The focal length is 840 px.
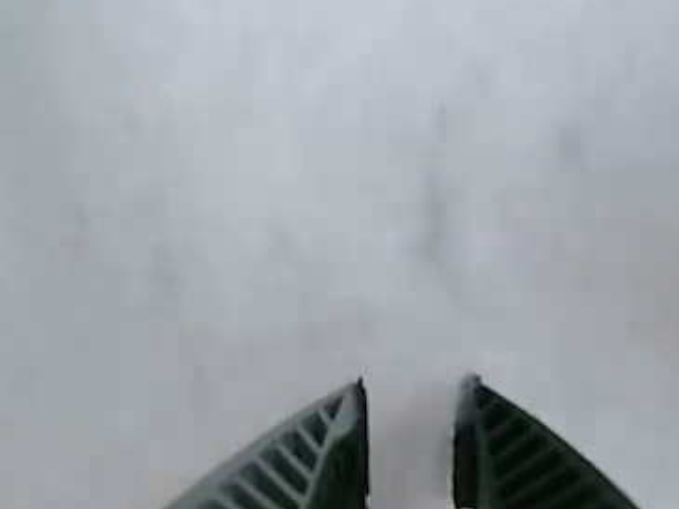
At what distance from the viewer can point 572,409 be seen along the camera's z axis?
0.409 feet

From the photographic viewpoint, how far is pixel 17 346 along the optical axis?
149 millimetres

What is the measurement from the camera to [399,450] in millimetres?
131

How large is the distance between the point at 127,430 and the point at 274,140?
0.177ft

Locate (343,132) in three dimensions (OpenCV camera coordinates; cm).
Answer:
(0.1, -1.9, 13.4)

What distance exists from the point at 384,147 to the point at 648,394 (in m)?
0.055

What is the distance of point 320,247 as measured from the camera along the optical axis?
13.5 centimetres

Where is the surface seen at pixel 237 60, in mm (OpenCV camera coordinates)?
(-16, -32, 139)

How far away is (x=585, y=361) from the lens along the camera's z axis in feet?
0.410

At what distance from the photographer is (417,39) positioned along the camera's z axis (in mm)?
131

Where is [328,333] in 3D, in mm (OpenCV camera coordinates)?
(-2, 13, 135)

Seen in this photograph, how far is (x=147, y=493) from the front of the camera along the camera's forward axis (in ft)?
0.467

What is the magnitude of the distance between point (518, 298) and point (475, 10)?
0.045 m

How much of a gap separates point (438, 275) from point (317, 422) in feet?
0.097

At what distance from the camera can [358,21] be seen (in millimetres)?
134

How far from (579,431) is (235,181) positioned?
67mm

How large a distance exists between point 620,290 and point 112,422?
0.281 ft

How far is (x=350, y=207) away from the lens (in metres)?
0.134
